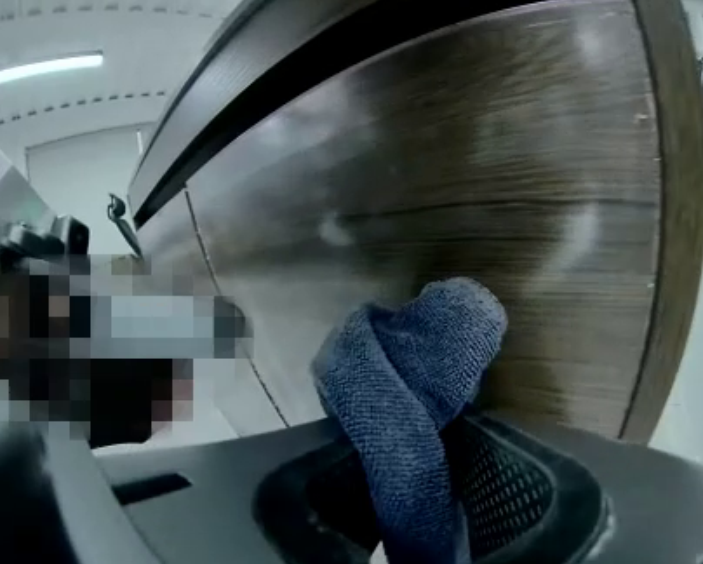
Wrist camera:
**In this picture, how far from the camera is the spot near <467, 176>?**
3.7 inches

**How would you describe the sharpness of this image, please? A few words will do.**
Somewhat soft and slightly blurry

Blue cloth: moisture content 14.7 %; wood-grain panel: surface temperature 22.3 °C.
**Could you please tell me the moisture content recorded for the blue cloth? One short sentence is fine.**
The blue cloth's moisture content is 14.7 %.

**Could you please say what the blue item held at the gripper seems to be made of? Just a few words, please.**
Soft, textured towel-like fabric

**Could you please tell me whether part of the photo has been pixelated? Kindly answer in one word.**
Yes

